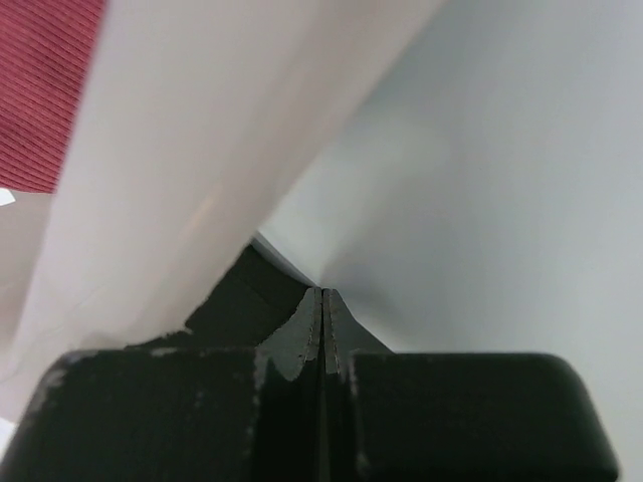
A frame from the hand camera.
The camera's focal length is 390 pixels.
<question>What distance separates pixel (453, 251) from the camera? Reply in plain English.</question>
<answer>Somewhere near 124 mm.</answer>
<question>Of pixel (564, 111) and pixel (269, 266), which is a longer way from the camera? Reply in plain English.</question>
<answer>Pixel (269, 266) is the more distant one.</answer>
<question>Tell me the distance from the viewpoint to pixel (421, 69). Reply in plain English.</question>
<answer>Estimated at 109 mm.</answer>
